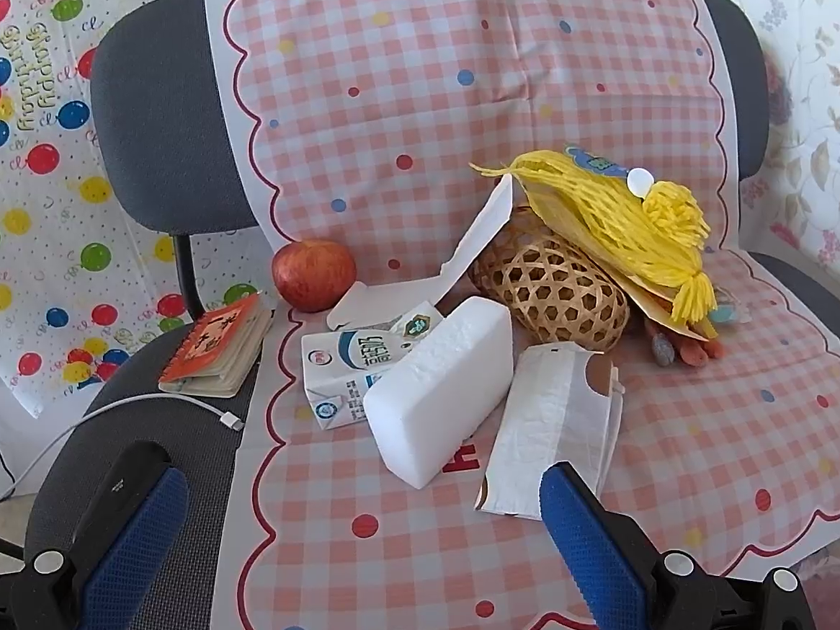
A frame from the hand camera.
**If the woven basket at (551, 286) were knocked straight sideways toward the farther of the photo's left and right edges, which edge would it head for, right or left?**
left

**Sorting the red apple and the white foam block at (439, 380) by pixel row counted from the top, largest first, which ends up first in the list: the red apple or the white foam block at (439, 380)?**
the white foam block

